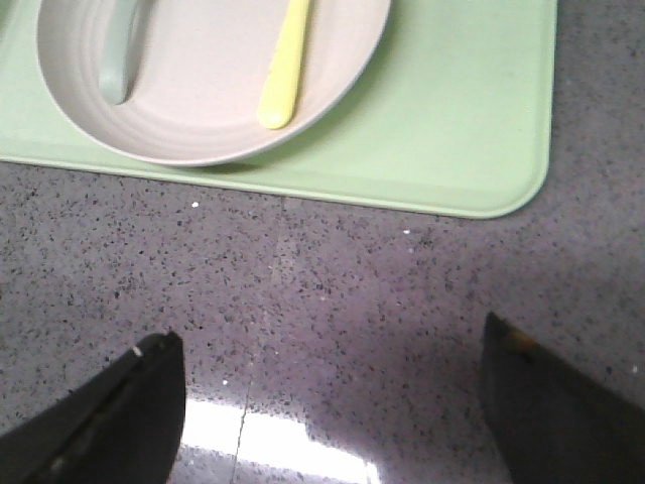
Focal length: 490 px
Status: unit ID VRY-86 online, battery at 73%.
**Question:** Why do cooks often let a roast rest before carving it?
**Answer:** Resting helps the meat hold on to its juices, so it stays moister when sliced.

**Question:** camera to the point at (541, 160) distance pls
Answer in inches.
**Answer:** The range from the camera to the point at (541, 160) is 10.4in.

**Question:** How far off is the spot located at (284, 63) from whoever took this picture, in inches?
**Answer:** Along the camera's viewing axis, the spot located at (284, 63) is 12.1in out.

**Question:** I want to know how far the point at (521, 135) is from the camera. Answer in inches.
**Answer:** Looking through the camera, the point at (521, 135) is about 11.0in away.

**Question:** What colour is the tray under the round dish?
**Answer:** The tray is light green.

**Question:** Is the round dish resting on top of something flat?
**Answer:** Yes, it's sitting on a flat tray or board.

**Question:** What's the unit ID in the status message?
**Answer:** VRY-86

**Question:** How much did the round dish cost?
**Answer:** I can't tell what the dish cost from a photo.

